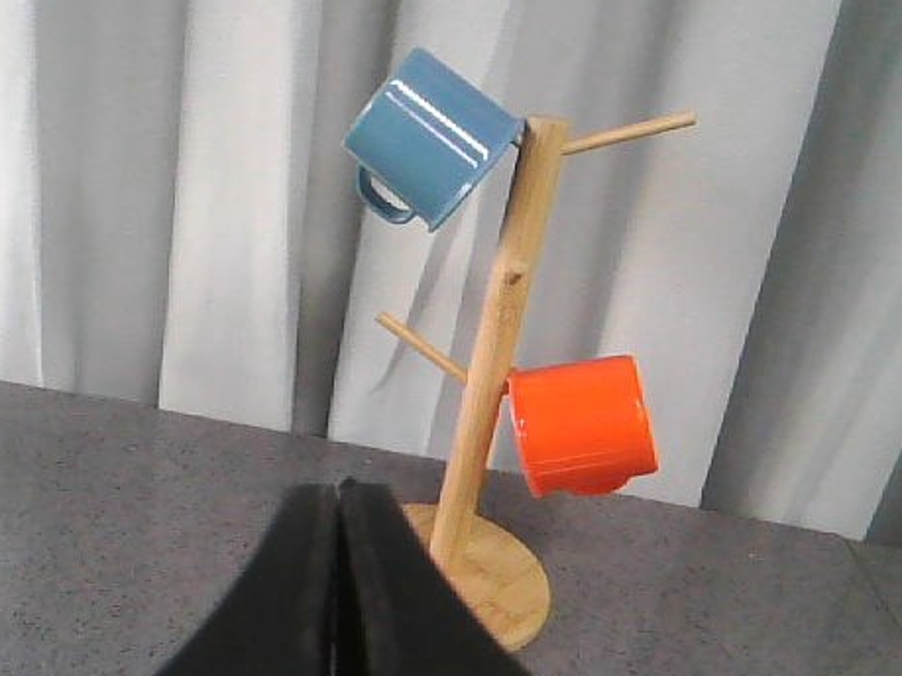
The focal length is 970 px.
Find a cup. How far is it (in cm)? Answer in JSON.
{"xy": [429, 132], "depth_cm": 47.1}
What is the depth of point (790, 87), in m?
0.578
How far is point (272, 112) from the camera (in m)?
0.637
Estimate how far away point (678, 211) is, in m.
0.626
